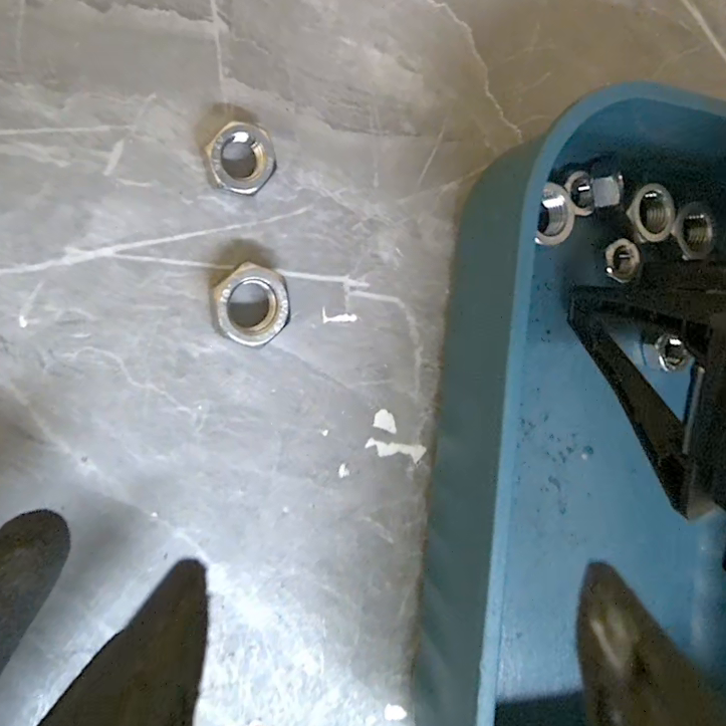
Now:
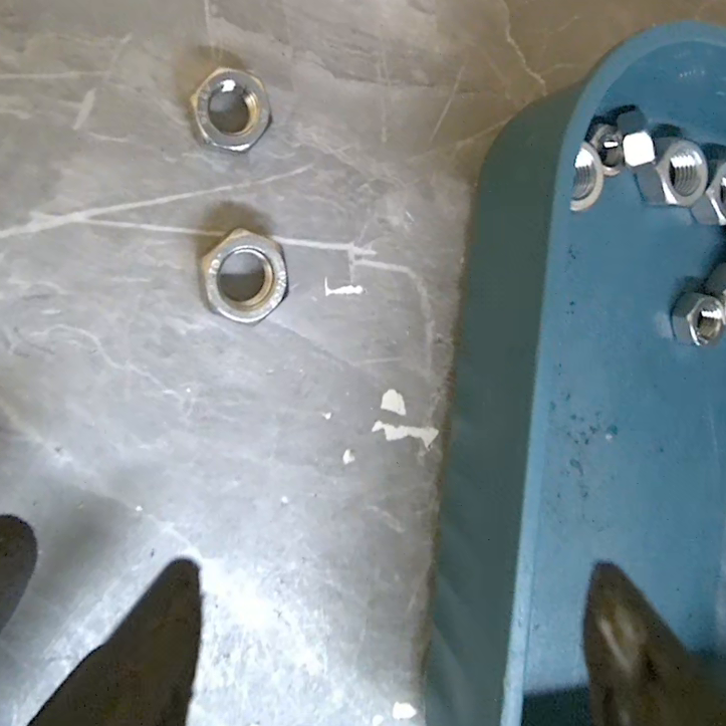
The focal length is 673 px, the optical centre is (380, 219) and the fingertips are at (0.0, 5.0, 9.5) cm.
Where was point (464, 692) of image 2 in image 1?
[451, 695]
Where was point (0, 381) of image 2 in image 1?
[35, 396]
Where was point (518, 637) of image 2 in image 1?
[491, 645]
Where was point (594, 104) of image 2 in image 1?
[556, 153]
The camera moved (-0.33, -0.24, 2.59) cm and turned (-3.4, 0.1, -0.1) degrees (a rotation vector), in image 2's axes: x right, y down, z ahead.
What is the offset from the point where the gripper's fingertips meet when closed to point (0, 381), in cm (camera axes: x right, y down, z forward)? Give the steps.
In image 1: (35, 396)
Lens distortion: small
Without the rotation = (35, 396) rotated by (3.4, -0.1, 0.1) degrees = (38, 353)
Shift in x = 38 − 0 = 38 px
Pixels from centre = 38 − 380 = -342 px
Depth = (focal length × move right − pixels from centre × move ahead) / shift = (673 × (-0.33) − (-342) × 2.59) / 38 = (-222.09 − (-885.78)) / 38 = 663.69 / 38 = 17.5 cm
Right of the camera ≈ -9.9 cm
Down from the camera ≈ 3.9 cm
From the fingertips = (right, down, depth) − fingertips = (-9.9, 3.9, 17.5) − (0.0, 5.0, 9.5) = (-9.9, -1.1, 8.0) cm
Would the fingertips close on that exact spot? no
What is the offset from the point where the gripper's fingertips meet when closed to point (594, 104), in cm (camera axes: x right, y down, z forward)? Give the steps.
In image 1: (556, 153)
Lens distortion: small
Without the rotation = (556, 153) rotated by (3.4, -0.1, 0.1) degrees = (556, 113)
Shift in x = 556 − 594 = -38 px
Pixels from centre = 556 − 380 = 176 px
Depth = (focal length × move right − pixels from centre × move ahead) / shift = (673 × (-0.33) − 176 × 2.59) / (-38) = (-222.09 − 455.84) / (-38) = -677.93 / (-38) = 17.8 cm
Right of the camera ≈ 5.7 cm
Down from the camera ≈ -2.8 cm
From the fingertips = (right, down, depth) − fingertips = (5.7, -2.8, 17.8) − (0.0, 5.0, 9.5) = (5.7, -7.8, 8.3) cm
Would the fingertips close on that exact spot? no
